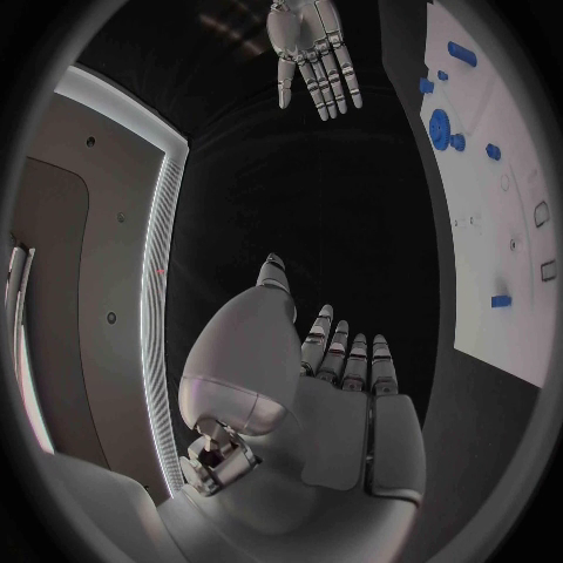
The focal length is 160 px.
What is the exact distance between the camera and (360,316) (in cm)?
46.9

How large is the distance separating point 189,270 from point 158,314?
497 millimetres

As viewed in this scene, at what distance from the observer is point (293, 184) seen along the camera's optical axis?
592 mm

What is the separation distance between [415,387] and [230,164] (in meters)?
1.152

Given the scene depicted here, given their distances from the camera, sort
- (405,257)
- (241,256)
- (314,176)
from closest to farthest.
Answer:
(405,257) → (314,176) → (241,256)

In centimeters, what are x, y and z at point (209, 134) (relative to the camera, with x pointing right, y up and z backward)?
(-54.9, 87.9, -90.8)

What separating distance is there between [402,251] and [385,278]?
0.303 ft

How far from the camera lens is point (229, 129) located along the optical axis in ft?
2.632

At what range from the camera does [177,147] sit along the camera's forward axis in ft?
3.349

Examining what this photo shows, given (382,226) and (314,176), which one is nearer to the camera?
(382,226)

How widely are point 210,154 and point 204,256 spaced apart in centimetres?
57.6

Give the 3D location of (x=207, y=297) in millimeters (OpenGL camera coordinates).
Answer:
(-416, -62, -805)

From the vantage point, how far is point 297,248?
0.577 metres

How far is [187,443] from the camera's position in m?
0.938

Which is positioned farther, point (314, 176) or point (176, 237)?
point (176, 237)

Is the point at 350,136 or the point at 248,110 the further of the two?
the point at 248,110

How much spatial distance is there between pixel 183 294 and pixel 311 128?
1.043 metres

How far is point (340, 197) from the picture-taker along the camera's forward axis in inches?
20.06

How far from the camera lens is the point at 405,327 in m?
0.399

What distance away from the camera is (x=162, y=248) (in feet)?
3.378

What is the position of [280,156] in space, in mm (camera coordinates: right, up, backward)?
(-13, 447, -622)

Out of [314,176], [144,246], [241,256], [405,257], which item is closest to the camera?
[405,257]

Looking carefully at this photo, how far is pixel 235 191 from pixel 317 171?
421 millimetres
